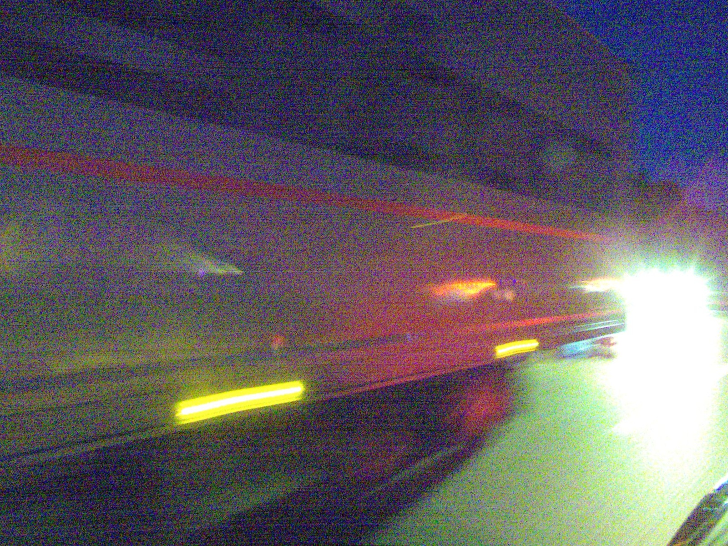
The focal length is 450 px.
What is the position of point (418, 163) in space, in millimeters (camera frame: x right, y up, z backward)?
(374, 720, -3073)

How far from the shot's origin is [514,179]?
379 cm

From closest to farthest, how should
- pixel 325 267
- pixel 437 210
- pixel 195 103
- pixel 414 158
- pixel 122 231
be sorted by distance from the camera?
pixel 122 231, pixel 195 103, pixel 325 267, pixel 414 158, pixel 437 210

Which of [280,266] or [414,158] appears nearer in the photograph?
[280,266]

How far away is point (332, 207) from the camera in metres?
2.60

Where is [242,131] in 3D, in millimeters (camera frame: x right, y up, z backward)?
(-601, 676, -2228)

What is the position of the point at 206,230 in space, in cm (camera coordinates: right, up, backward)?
(-73, 19, -209)

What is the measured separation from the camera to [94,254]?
1.80 metres

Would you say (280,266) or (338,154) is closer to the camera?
(280,266)

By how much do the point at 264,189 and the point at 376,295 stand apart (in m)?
0.97

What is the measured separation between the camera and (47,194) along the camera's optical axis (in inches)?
66.4

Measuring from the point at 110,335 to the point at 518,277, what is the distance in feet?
10.4

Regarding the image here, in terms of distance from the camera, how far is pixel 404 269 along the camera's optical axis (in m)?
3.03

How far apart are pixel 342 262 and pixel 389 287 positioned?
409mm

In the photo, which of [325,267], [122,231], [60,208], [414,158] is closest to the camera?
[60,208]

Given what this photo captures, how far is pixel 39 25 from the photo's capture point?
167 cm

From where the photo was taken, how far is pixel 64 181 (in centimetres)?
173

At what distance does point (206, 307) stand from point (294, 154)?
91 cm

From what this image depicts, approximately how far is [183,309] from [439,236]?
1.86 m

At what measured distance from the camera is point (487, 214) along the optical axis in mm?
3617

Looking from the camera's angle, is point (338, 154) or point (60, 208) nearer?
point (60, 208)

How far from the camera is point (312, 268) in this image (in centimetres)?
252

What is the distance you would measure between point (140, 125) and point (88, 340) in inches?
34.4
